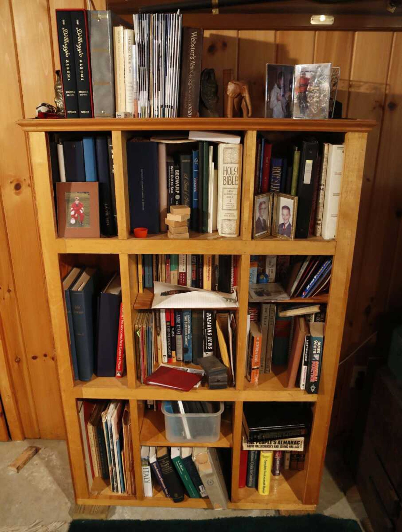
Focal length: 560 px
**Judging by the image, how wide do you think the framed photo of boy in red soccer uniform located at 77,209 is?
A) 1.10 m
B) 0.51 m
C) 0.24 m
D) 0.11 m**
D

**The white hardcover book located at 333,191 or the navy blue book located at 84,320 bigger?
A) the white hardcover book
B) the navy blue book**
B

**How far off is the navy blue book located at 84,320 from the red notebook located at 173,378?
A) 0.31 m
B) 0.62 m**
A

